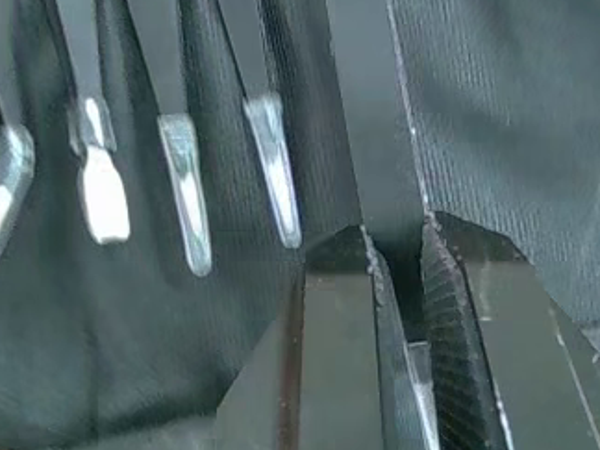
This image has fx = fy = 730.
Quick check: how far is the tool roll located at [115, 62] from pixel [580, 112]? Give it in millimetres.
85 mm
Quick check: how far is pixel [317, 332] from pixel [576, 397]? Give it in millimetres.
24 mm
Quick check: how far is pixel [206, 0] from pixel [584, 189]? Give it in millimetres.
76 mm
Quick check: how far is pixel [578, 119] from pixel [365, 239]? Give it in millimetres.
67 mm
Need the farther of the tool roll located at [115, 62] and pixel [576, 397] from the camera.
the tool roll located at [115, 62]
